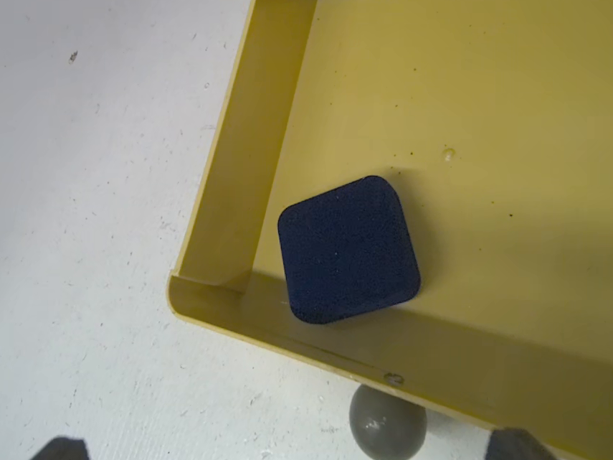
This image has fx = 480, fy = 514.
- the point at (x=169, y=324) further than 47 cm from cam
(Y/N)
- N
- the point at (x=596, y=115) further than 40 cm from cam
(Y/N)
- N
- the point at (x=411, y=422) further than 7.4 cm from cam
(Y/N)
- Y
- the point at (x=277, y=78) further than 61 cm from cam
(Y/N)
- N
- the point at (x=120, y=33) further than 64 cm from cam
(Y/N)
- N
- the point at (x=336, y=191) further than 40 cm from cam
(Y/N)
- N
